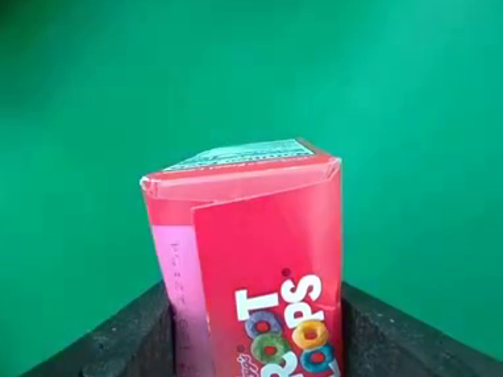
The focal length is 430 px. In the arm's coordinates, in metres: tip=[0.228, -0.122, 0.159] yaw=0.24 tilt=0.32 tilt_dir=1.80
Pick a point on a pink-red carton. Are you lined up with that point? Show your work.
Pink-red carton: pixel (244, 298)
Spot straight below the gripper: (253, 297)
Offset right in the picture ≈ -0.005 m
Offset up in the picture ≈ 0.005 m
Picture right, in the arm's axes = (cos(yaw), sin(yaw)) = (cos(0.24), sin(0.24)) = (0.971, 0.238)
Picture up, in the arm's axes = (-sin(yaw), cos(yaw)) = (-0.238, 0.971)
Move = offset right * picture right + offset up * picture up = -0.005 * (0.971, 0.238) + 0.005 * (-0.238, 0.971) = (-0.006, 0.004) m
Target = tip + move = (0.228, -0.122) + (-0.006, 0.004) = (0.222, -0.118) m
Length of the move = sqrt((-0.006)^2 + 0.004^2) = 0.007 m
Lined up (within 0.02 m)? 0.007 < 0.02, so yes
